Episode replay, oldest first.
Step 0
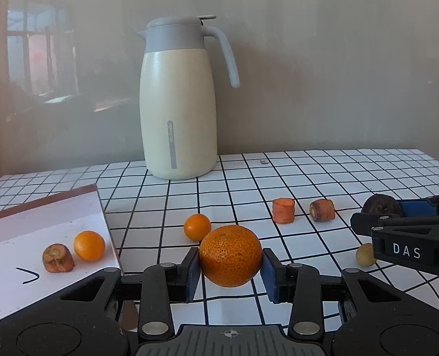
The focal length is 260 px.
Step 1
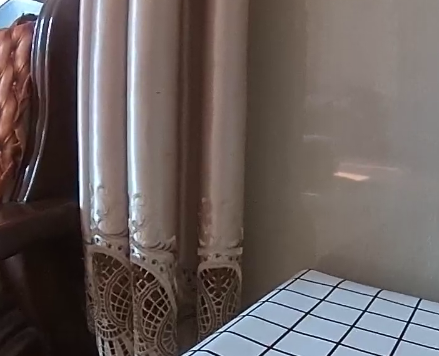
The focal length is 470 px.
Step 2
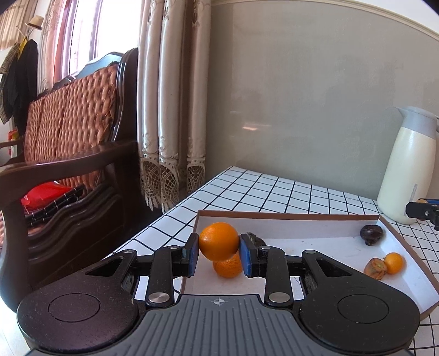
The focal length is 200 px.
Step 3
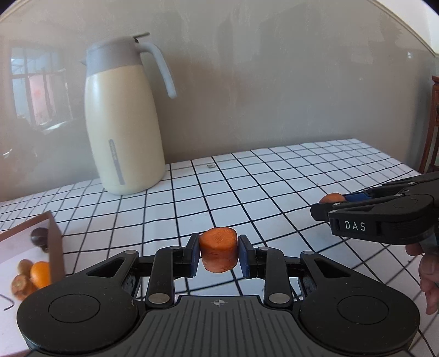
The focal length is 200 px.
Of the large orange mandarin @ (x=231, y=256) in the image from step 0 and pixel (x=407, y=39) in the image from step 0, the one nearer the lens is the large orange mandarin @ (x=231, y=256) in the image from step 0.
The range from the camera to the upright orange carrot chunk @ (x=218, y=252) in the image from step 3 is 0.132 meters.
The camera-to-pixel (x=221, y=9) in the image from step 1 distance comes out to 0.522 meters.
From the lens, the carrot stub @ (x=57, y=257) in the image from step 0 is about 0.228 meters away.
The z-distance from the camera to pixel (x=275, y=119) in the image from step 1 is 0.595 meters.
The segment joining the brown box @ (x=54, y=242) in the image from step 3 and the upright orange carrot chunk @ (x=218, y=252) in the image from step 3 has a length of 0.221 meters.
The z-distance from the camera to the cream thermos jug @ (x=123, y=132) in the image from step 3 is 0.288 meters.
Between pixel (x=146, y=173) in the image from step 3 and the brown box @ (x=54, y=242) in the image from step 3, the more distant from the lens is pixel (x=146, y=173) in the image from step 3.
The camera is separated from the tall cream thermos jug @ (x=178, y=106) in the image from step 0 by 0.386 meters.
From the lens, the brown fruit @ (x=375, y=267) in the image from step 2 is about 0.209 meters away.
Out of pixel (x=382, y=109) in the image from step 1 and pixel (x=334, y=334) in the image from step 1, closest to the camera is pixel (x=334, y=334) in the image from step 1.
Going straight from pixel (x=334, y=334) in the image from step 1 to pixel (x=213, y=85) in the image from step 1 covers 0.304 meters.
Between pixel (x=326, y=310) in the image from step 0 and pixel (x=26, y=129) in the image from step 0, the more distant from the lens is pixel (x=26, y=129) in the image from step 0.
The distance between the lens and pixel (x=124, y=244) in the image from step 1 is 0.553 meters.
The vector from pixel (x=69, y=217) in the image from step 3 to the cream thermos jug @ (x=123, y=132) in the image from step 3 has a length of 0.181 meters.
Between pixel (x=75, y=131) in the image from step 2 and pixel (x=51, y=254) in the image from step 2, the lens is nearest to pixel (x=51, y=254) in the image from step 2.
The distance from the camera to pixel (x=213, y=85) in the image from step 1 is 0.536 meters.
